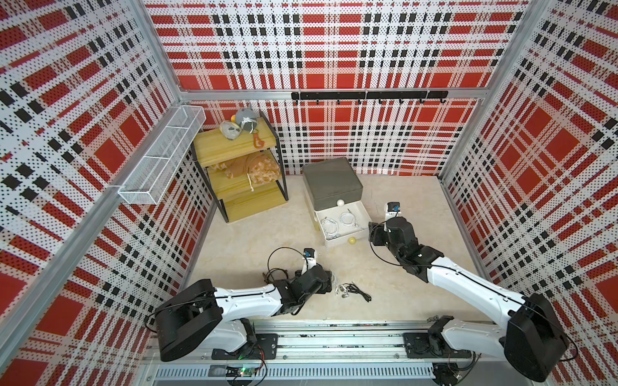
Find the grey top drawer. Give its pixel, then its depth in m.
(330, 182), 0.923 m
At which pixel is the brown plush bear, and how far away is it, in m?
(261, 167), 0.901 m
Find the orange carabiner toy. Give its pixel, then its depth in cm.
(258, 143), 87.1 cm
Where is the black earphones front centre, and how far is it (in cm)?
(351, 288), 86.9 cm
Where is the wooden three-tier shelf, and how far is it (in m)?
(245, 171), 0.923 m
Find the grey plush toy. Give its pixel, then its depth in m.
(246, 118), 0.876 m
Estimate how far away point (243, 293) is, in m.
0.524
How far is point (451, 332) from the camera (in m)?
0.611
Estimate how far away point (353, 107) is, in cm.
98.8
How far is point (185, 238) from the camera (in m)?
0.969
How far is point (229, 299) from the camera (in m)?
0.482
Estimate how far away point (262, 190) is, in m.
1.162
